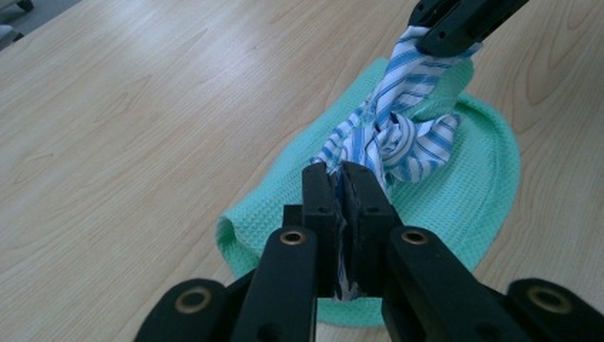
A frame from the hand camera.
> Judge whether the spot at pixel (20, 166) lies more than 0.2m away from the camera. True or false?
True
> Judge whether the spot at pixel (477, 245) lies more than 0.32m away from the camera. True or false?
False
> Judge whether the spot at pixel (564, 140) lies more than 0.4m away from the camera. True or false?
False
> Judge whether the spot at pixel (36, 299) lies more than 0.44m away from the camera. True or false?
False
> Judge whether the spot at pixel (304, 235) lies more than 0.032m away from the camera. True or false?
True
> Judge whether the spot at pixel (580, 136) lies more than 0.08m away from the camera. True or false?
True
